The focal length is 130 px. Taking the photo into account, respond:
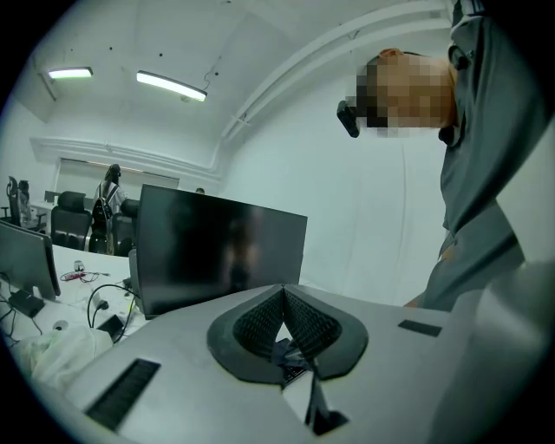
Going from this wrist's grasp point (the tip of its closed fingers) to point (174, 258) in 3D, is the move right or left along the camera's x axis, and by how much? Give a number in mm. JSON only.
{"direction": "left", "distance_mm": 271}

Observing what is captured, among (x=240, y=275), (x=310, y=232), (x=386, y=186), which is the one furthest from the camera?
(x=310, y=232)

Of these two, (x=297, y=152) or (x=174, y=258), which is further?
(x=297, y=152)

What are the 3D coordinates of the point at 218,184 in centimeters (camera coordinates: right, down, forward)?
(-152.2, -93.6, 309.3)

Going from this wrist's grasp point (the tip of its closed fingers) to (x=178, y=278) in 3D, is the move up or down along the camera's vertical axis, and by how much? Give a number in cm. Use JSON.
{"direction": "down", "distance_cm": 9.9}

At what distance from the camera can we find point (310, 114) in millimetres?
1207

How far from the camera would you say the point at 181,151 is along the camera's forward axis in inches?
85.82

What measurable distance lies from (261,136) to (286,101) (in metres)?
0.702

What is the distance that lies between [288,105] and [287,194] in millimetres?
1454

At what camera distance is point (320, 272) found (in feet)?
3.036

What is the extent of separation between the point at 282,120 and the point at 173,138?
2.258 m

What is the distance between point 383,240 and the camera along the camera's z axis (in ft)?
2.110

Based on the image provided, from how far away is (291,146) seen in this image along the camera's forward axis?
4.496 feet

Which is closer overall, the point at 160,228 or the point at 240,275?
the point at 160,228

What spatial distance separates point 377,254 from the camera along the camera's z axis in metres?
0.656

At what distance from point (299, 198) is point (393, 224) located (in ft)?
2.560

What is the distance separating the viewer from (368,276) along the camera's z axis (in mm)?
671

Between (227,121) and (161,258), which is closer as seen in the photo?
(161,258)

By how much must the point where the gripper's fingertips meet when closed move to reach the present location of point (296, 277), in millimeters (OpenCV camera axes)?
(72, 212, 468)

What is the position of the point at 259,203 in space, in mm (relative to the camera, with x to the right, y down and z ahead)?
(-249, -230, 1678)

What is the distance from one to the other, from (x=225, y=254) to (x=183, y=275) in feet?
0.424

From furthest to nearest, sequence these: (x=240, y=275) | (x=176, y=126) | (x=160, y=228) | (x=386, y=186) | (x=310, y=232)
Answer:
(x=176, y=126), (x=310, y=232), (x=386, y=186), (x=240, y=275), (x=160, y=228)

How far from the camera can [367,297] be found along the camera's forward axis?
0.646m

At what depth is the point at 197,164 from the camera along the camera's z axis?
2.394 meters

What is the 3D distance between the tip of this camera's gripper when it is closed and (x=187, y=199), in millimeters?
314

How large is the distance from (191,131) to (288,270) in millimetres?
3297

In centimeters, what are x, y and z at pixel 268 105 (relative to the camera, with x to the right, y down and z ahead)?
(-18.1, -200.1, 182.4)
